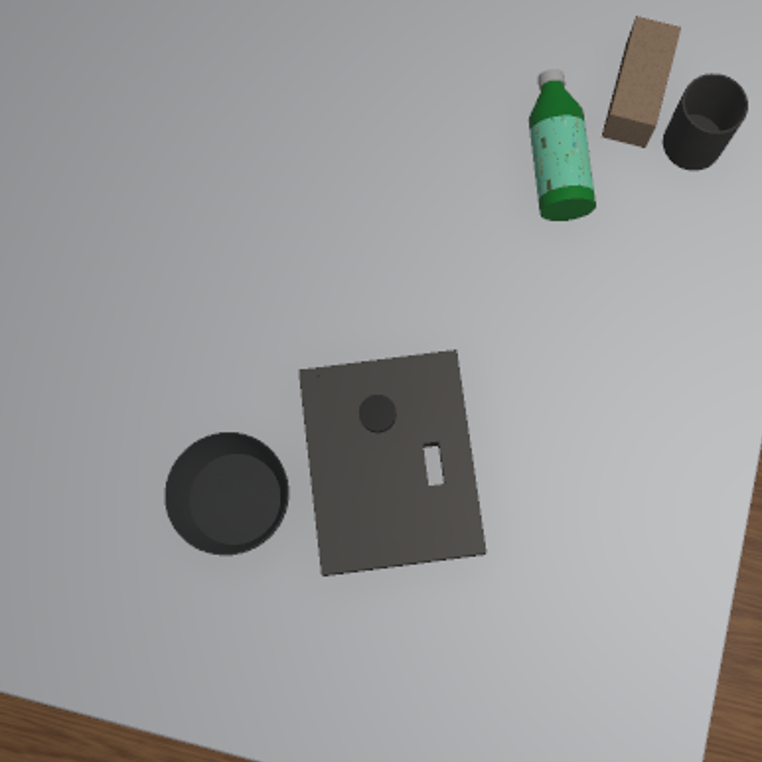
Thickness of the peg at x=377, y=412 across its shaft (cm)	3.9
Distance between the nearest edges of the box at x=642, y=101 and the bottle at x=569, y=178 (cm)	2.4
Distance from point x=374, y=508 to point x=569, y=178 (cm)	41.2
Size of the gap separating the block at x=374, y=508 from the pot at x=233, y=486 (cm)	2.4
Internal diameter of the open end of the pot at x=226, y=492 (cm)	12.3
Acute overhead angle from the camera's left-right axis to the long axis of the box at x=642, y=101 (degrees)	74
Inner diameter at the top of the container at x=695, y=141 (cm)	6.5
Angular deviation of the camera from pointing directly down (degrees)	14
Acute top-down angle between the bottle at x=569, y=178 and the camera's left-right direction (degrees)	85
